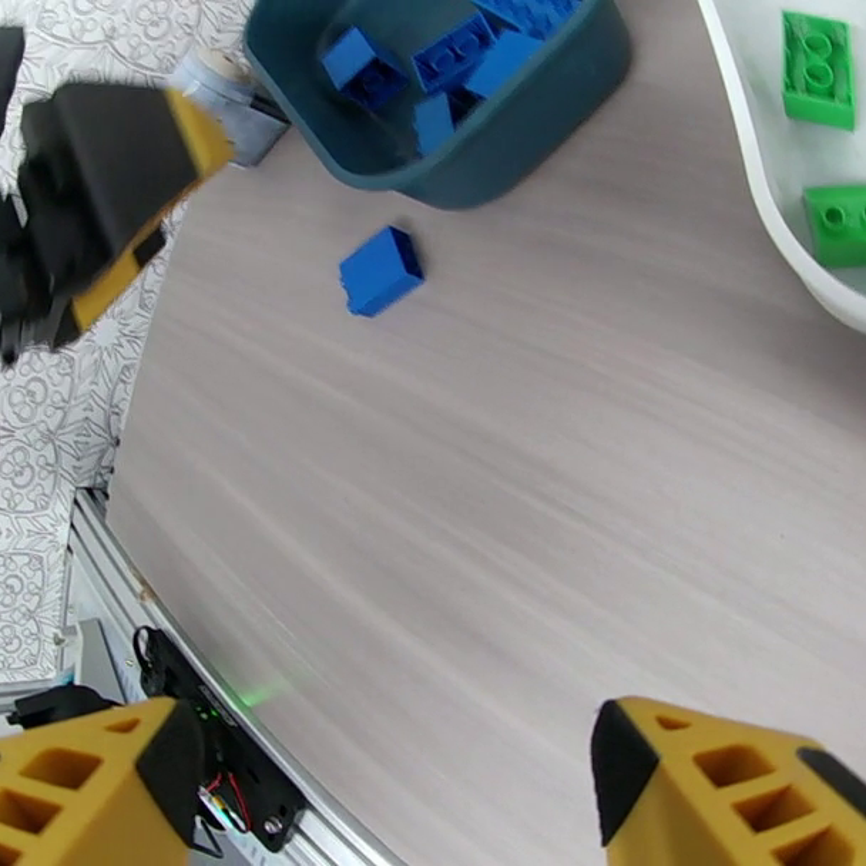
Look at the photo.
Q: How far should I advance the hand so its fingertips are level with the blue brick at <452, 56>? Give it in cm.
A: About 26.2 cm.
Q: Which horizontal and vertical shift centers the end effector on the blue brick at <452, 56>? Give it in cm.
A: You'd go 2.0 cm right and 13.9 cm up.
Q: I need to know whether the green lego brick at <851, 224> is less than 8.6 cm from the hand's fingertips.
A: no
